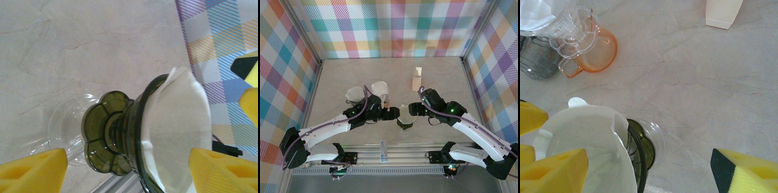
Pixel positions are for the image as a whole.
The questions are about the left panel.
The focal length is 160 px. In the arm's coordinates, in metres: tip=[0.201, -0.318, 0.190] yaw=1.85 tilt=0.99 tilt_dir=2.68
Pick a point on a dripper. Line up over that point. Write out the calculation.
Dripper: pixel (117, 136)
Where the gripper would land: (35, 142)
Gap right in the image ≈ 0.031 m
Gap up in the image ≈ 0.009 m
Image right, in the arm's axes = (cos(yaw), sin(yaw)) = (cos(1.85), sin(1.85)) = (-0.276, 0.961)
Image up, in the arm's axes = (-sin(yaw), cos(yaw)) = (-0.961, -0.276)
Move = gap right * image right + gap up * image up = 0.031 * (-0.276, 0.961) + 0.009 * (-0.961, -0.276) = (-0.017, 0.027) m
New position = tip + move = (0.201, -0.318) + (-0.017, 0.027) = (0.184, -0.291) m
Distance to move = sqrt((-0.017)^2 + 0.027^2) = 0.032 m
Lined up before the move (within 0.02 m)? 0.032 >= 0.02, so no
